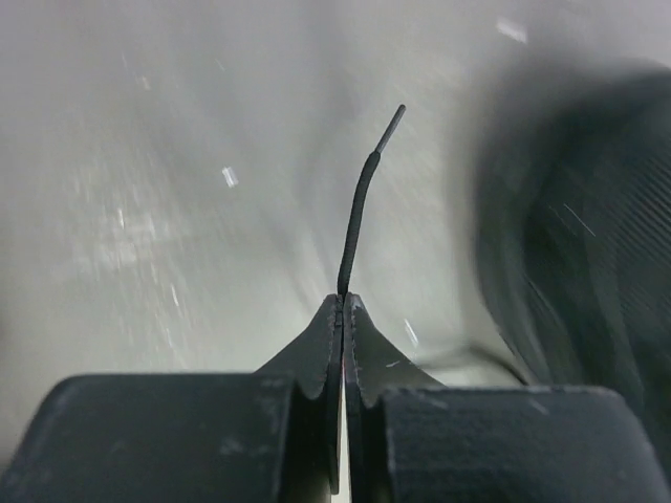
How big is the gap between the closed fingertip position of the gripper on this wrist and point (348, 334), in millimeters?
47

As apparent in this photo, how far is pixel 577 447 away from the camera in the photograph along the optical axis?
0.098ft

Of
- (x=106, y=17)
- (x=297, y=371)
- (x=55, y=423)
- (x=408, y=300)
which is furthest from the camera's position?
(x=408, y=300)

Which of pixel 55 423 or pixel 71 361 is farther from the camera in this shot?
pixel 71 361

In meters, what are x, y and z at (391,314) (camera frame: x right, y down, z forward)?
(0.024, 0.030, 0.195)

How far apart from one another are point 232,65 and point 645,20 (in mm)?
160

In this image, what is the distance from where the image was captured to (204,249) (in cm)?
16.8

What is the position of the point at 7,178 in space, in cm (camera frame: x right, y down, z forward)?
(-12.0, -2.7, 14.6)

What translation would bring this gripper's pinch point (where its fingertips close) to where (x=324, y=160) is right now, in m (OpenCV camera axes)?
(-0.007, -0.055, 0.012)

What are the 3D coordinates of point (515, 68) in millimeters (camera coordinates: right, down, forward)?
(68, -72, 159)

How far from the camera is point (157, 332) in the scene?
0.180 m

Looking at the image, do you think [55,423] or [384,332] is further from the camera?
[384,332]

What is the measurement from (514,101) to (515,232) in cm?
5.4

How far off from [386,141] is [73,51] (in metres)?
0.112

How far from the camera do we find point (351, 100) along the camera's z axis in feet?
0.506

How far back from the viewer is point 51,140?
0.144 meters

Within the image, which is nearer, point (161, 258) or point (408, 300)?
point (161, 258)

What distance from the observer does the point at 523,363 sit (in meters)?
0.193

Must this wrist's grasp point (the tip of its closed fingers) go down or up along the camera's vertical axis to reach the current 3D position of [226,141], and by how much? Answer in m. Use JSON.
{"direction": "up", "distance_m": 0.060}

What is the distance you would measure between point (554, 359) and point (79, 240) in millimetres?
193

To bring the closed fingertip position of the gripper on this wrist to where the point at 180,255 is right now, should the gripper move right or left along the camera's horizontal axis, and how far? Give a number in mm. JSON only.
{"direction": "left", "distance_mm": 67}

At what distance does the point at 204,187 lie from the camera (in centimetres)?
15.8

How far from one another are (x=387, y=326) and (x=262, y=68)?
0.124 meters

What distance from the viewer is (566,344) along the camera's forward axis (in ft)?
0.496

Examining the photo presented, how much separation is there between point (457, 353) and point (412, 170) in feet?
0.330

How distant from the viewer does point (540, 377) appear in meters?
0.178

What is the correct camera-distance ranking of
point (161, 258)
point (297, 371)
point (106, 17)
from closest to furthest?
1. point (297, 371)
2. point (106, 17)
3. point (161, 258)
